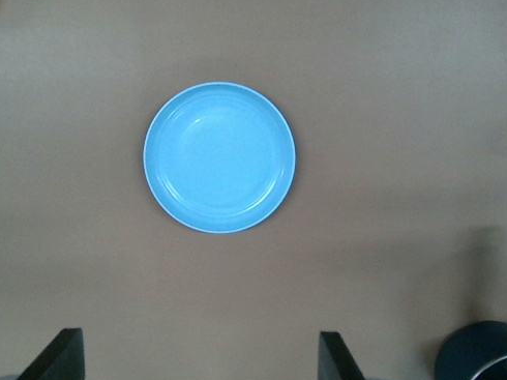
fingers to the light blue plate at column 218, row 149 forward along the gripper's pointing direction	15.3 in
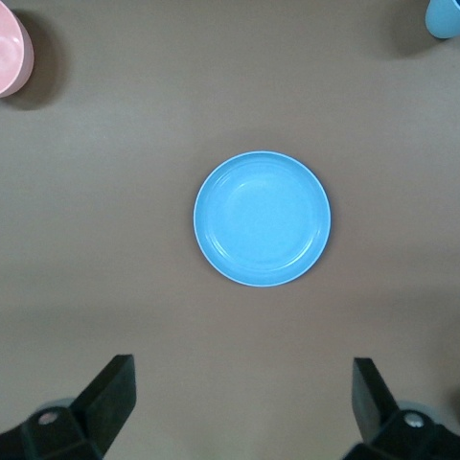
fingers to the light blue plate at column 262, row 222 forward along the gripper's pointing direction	15.7 in
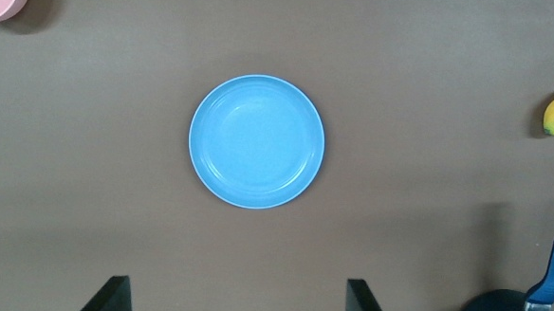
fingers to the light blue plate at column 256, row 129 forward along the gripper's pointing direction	15.7 in
